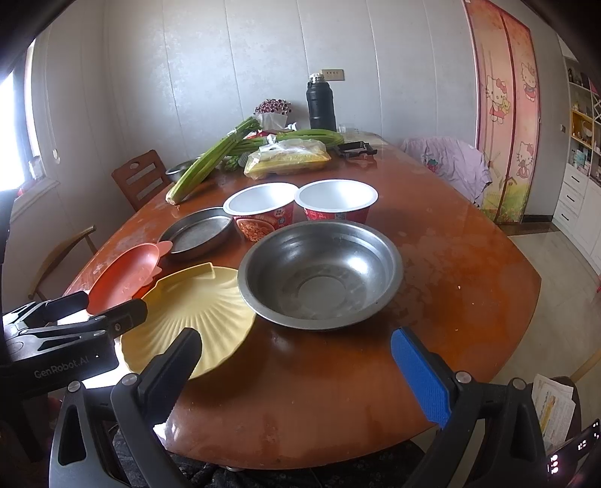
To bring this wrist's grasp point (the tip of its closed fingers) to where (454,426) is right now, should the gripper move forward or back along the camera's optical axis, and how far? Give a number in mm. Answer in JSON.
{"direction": "back", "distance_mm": 87}

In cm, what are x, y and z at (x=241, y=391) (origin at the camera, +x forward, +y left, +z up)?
(15.9, 4.5, -10.2)

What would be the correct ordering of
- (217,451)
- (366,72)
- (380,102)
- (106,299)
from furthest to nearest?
(380,102) → (366,72) → (106,299) → (217,451)

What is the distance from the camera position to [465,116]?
1.004 m

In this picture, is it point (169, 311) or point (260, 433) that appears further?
point (169, 311)

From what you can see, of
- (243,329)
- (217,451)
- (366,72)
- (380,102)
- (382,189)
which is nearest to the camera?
(217,451)

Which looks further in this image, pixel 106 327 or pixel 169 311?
pixel 169 311

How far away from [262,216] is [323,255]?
3.65 inches

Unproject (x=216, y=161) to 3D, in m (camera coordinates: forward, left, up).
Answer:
(0.586, 0.234, 0.288)

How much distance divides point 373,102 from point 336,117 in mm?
247

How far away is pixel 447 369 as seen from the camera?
0.068 m

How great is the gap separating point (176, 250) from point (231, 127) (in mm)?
1120

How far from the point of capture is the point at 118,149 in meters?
1.059

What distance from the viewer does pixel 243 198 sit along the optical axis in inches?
13.69

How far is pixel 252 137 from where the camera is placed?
0.694 metres

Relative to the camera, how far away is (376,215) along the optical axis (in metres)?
0.341

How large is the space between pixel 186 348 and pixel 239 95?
4.508 feet

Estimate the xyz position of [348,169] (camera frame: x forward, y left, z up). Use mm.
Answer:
(540, -128, 237)

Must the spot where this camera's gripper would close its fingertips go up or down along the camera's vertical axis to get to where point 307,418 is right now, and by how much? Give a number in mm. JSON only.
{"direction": "down", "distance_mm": 75}

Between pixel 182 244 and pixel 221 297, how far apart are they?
0.577 ft

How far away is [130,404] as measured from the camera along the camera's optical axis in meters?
0.048

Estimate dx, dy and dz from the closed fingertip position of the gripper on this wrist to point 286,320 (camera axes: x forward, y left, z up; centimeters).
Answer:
(2.9, 0.9, -0.4)

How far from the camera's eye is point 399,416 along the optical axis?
0.125 metres

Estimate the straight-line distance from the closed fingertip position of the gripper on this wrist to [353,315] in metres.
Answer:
0.045

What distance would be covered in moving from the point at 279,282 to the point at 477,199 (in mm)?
1303

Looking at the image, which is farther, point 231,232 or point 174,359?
point 231,232

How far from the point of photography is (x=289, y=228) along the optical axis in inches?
10.04
